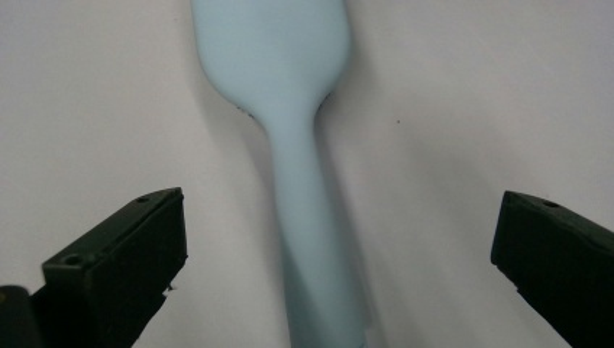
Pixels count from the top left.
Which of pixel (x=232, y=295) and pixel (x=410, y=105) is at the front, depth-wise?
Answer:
Pixel (x=232, y=295).
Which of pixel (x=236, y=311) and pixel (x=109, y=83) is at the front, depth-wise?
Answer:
Pixel (x=236, y=311).
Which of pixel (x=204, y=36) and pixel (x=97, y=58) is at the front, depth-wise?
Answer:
Pixel (x=204, y=36).
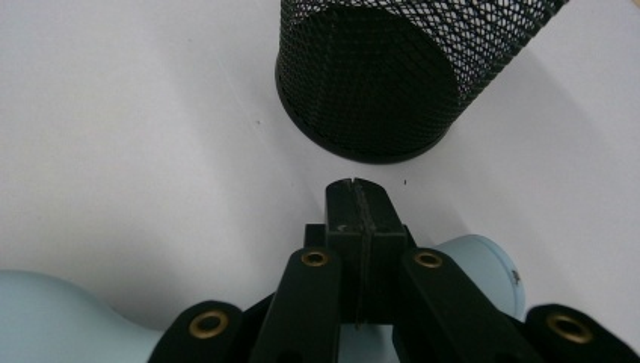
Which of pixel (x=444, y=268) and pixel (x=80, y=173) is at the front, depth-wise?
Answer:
Pixel (x=444, y=268).
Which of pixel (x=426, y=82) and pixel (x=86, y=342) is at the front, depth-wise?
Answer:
Pixel (x=86, y=342).
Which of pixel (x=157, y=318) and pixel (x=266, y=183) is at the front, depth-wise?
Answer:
Pixel (x=157, y=318).
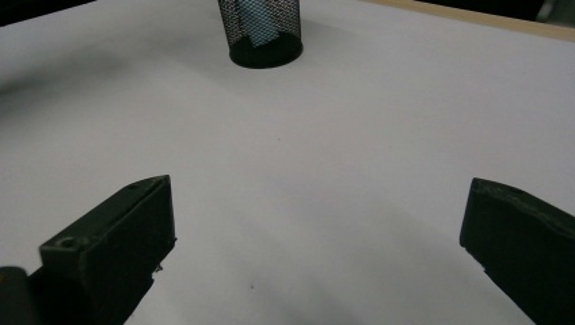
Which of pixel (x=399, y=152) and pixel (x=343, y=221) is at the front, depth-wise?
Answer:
Pixel (x=343, y=221).
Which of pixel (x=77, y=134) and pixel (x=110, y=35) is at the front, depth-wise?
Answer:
Pixel (x=77, y=134).
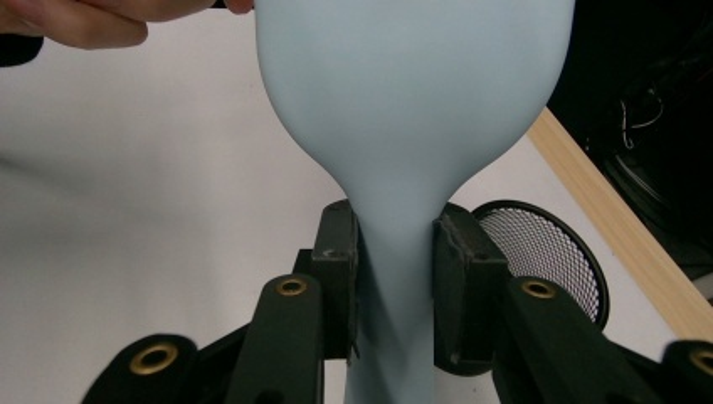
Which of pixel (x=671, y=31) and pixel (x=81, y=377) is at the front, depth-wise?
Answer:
Pixel (x=81, y=377).
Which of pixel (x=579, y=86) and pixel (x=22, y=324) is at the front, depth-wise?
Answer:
Pixel (x=22, y=324).
